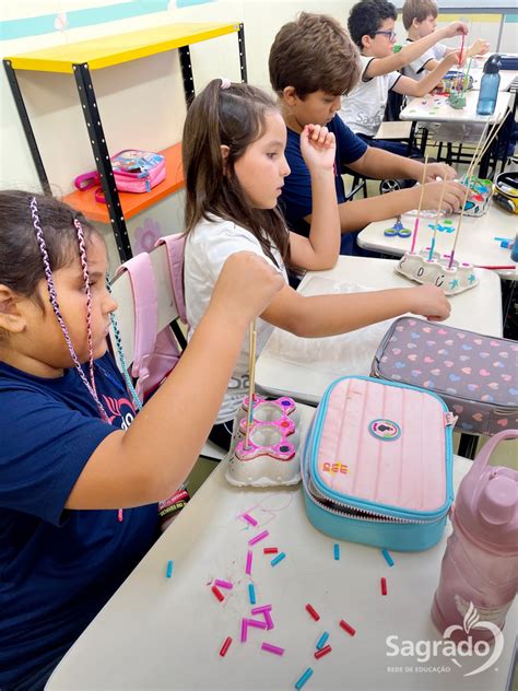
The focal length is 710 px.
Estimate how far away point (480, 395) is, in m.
1.033
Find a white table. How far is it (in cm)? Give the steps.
Position in the image: (361, 346)
Edges: (256, 367), (498, 280)
Size in the image = √((498 − 256)² + (367 − 280)²) = 257 px
Actual size ≈ 44.2 cm
Distance = focal length × actual size / size in the image = 710 × 44.2 / 257 = 122.1 cm
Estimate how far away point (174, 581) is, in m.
0.865
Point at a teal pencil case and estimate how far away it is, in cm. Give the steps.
Position in the image: (378, 464)
Edges: (365, 378), (393, 549)
Size in the image = √((393 − 365)² + (549 − 378)²) = 173 px
Actual size ≈ 21.9 cm
Distance = focal length × actual size / size in the image = 710 × 21.9 / 173 = 89.9 cm
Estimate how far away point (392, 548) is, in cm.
88.3
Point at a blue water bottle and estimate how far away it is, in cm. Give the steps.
Position in the image: (490, 85)
Edges: (484, 114), (495, 53)
Size in the image = √((495 − 484)² + (114 − 53)²) = 62 px
Actual size ≈ 21.9 cm
Distance = focal length × actual size / size in the image = 710 × 21.9 / 62 = 250.8 cm
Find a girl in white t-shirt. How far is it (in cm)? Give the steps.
Position in the image: (258, 224)
Edges: (209, 83), (317, 336)
Size in the image = √((317 − 209)² + (336 − 83)²) = 275 px
Actual size ≈ 48.3 cm
Distance = focal length × actual size / size in the image = 710 × 48.3 / 275 = 124.7 cm
